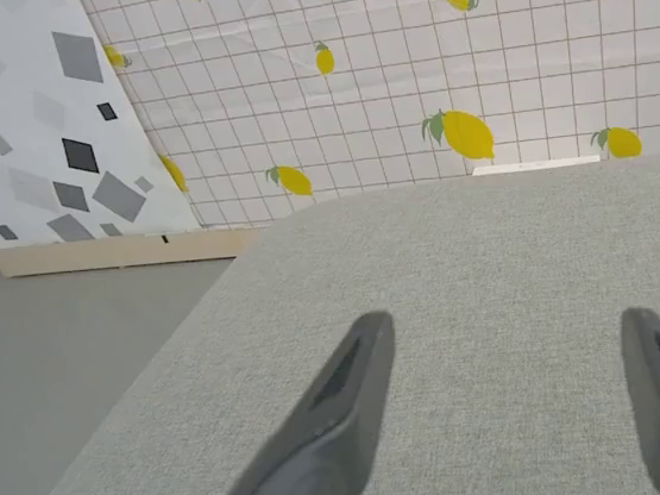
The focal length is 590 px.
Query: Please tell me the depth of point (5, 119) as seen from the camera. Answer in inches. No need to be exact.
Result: 50 inches
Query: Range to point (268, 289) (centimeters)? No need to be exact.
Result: 42 centimeters
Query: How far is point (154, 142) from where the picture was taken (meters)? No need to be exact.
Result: 1.18 meters
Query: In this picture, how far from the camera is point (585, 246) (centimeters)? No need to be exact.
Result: 32 centimeters
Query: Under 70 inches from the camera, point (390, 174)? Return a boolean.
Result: True
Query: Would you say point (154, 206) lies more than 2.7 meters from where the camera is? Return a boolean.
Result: False
